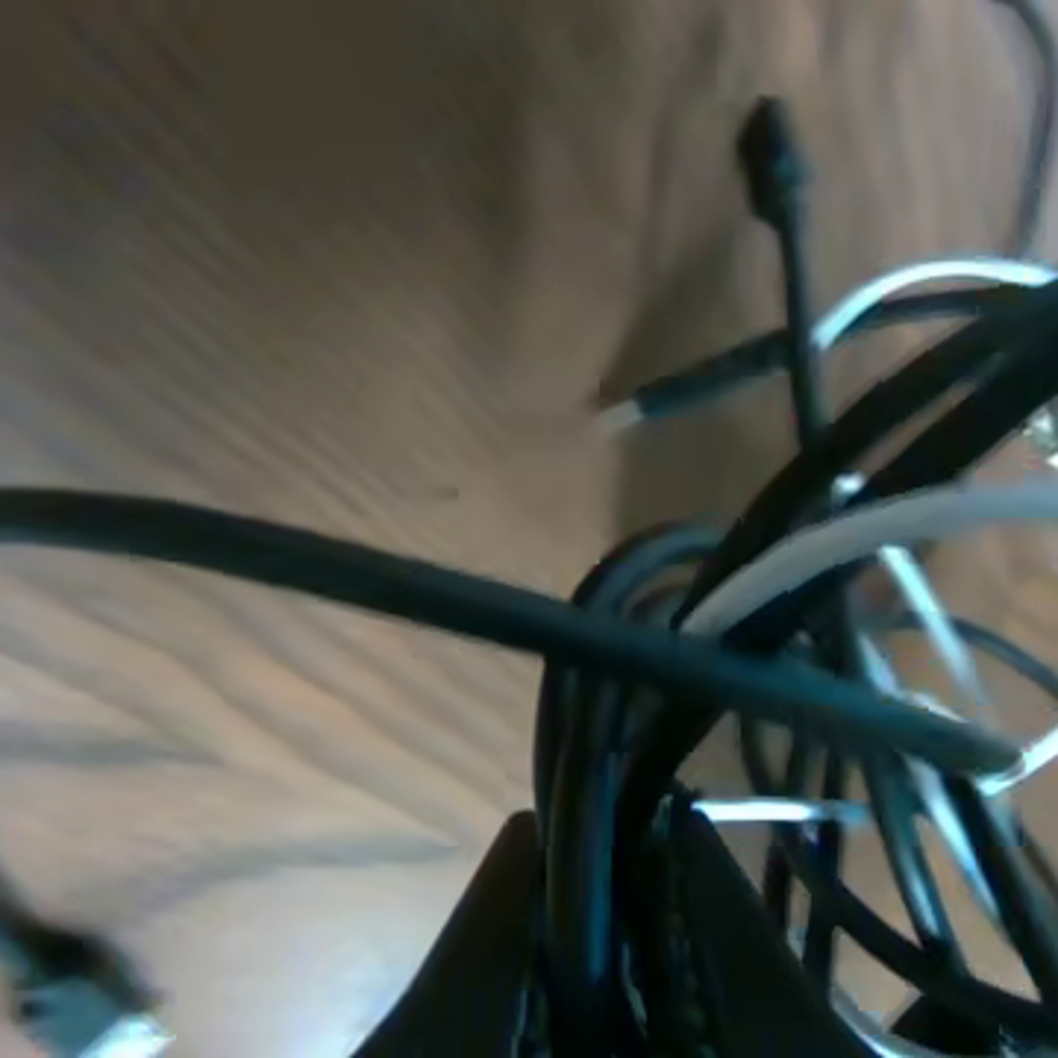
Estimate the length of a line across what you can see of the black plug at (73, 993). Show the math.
Physical span ≈ 2.5 cm
Edge pixels: (16, 993), (148, 993)
Span in pixels = 148 − 16 = 132 px
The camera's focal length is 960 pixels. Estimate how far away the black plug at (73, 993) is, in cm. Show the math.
Distance from the camera = focal length × physical span / span in pixels = 960 × 2.5 / 132 = 18.2 cm
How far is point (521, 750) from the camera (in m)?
0.23
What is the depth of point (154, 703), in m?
0.16
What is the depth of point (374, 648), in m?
0.19
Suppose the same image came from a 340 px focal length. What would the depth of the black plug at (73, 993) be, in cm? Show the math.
Distance from the camera = focal length × physical span / span in pixels = 340 × 2.5 / 132 = 6.4 cm
